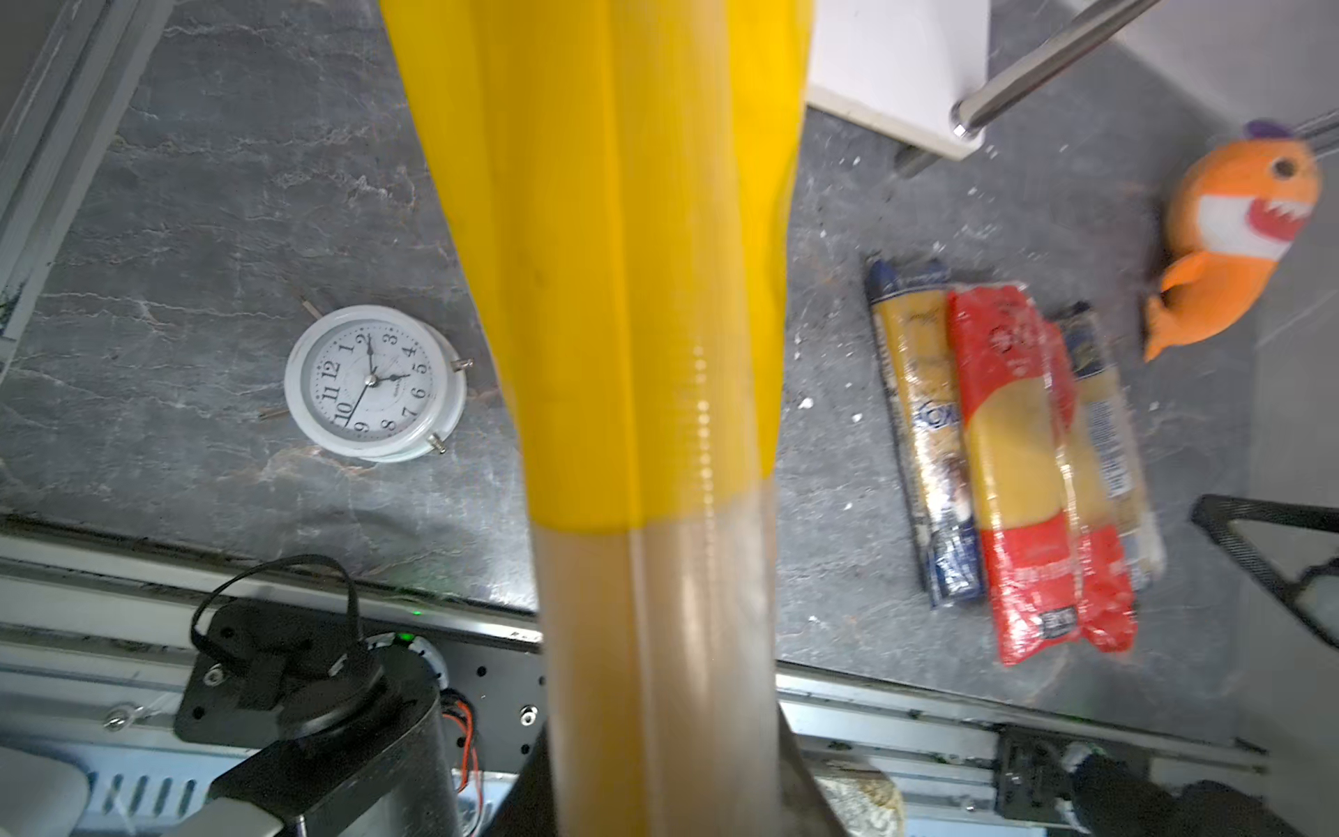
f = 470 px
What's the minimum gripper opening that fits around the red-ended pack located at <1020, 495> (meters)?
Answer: 0.078 meters
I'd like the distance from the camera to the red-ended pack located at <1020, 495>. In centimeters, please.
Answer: 38.0 centimeters
